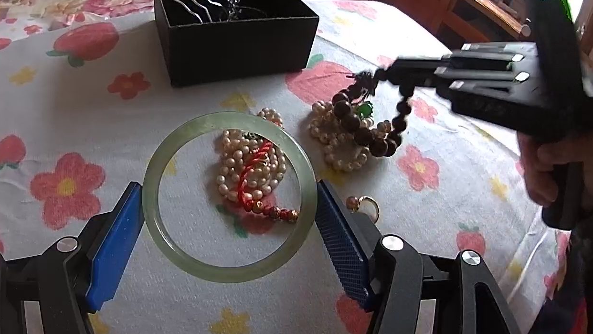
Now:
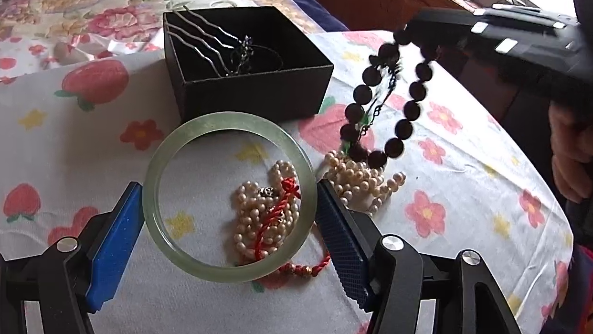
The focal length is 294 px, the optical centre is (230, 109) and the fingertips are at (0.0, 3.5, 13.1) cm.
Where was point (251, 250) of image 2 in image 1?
[234, 192]
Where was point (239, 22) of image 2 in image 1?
out of view
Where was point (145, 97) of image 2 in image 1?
[134, 54]
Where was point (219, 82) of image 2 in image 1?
[204, 27]
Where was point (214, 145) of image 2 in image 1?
[201, 94]
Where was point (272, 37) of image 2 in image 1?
[261, 0]
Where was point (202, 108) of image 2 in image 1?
[187, 56]
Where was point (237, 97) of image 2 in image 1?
[223, 46]
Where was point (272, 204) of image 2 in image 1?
[257, 146]
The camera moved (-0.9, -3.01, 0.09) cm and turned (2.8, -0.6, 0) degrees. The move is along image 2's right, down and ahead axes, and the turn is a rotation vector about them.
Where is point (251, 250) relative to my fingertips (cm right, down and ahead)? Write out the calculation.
In image 1: (234, 192)
Lens distortion: too large to triangulate
Depth ≈ 17.0 cm
Right of the camera ≈ 1.4 cm
Down from the camera ≈ 8.8 cm
From the fingertips = (right, down, depth) − fingertips = (1.4, 8.8, 17.0) − (0.0, 3.5, 13.1) = (1.4, 5.3, 3.9) cm
Between the fingers? no
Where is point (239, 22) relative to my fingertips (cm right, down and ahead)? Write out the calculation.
In image 1: out of view, so can't triangulate
Depth ≈ 31.5 cm
Right of the camera ≈ 1.0 cm
Down from the camera ≈ -9.6 cm
From the fingertips = (right, down, depth) − fingertips = (1.0, -9.6, 31.5) − (0.0, 3.5, 13.1) = (1.0, -13.1, 18.4) cm
Between the fingers? no
